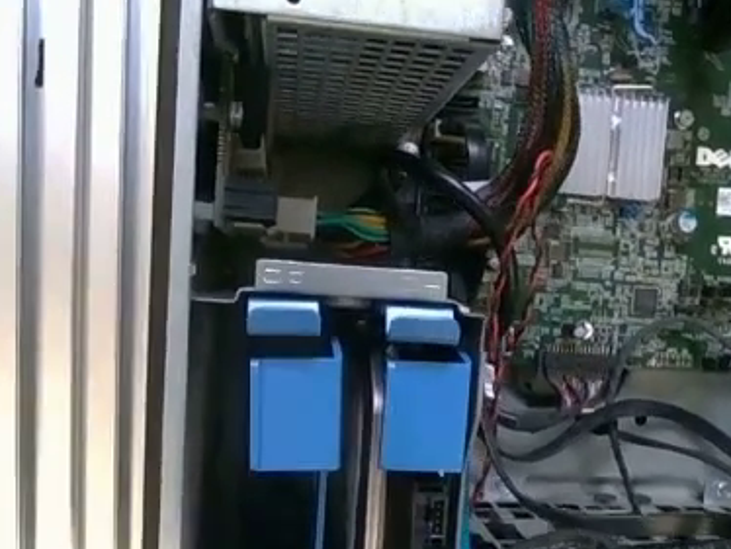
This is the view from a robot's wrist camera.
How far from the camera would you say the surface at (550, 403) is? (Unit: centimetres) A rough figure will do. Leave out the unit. 32
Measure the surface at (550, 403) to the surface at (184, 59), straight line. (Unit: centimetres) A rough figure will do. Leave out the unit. 22
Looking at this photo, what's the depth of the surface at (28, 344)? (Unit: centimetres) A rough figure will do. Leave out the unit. 31
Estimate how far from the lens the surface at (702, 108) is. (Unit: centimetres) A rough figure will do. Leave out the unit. 33
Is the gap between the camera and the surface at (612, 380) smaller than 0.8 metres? Yes
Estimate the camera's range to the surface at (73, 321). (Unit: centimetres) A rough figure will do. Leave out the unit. 31
